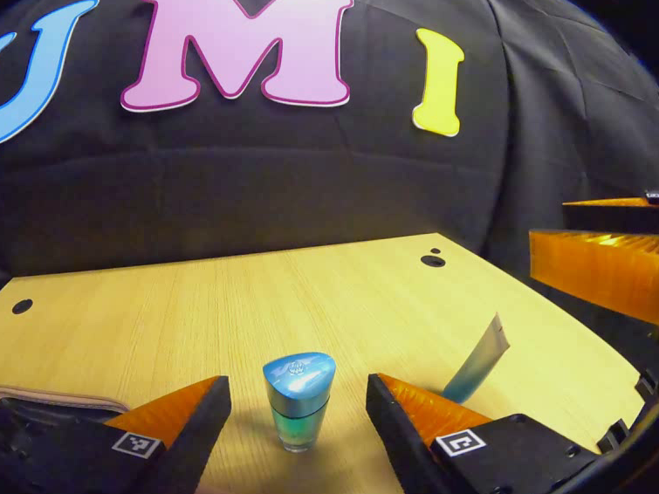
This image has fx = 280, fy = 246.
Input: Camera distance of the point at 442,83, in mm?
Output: From the lens, the point at 442,83 is about 470 mm away.
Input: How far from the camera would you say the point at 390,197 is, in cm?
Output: The point at 390,197 has a depth from the camera of 55.6 cm.
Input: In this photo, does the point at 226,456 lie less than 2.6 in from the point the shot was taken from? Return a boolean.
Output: False
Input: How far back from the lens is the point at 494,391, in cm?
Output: From the lens, the point at 494,391 is about 24.8 cm away.
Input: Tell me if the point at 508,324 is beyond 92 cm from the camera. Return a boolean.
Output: False
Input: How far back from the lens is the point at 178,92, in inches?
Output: The distance from the camera to the point at 178,92 is 11.6 in.
